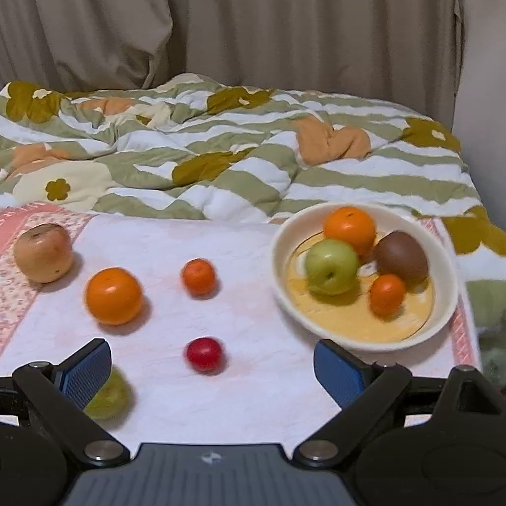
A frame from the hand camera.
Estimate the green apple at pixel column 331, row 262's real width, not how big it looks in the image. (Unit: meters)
0.051 m.
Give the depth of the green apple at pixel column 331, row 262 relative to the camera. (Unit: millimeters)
328 mm.
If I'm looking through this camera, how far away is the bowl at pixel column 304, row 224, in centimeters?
40.6 cm.
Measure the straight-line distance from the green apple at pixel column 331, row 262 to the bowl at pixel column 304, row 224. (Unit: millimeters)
89 mm.
